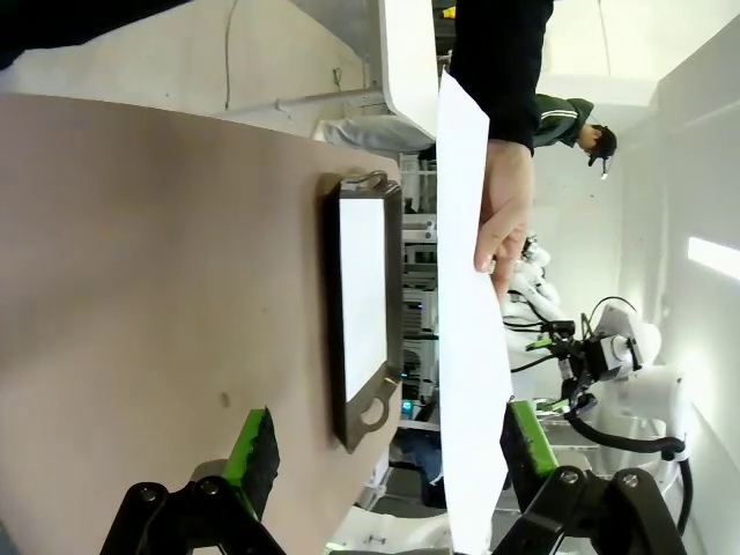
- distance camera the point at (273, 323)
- Maybe 0.419 m.
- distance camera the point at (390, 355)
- Maybe 0.782 m.
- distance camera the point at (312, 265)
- Maybe 0.496 m.
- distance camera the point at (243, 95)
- Maybe 1.706 m.
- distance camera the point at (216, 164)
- Maybe 0.322 m.
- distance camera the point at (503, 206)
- Maybe 0.295 m.
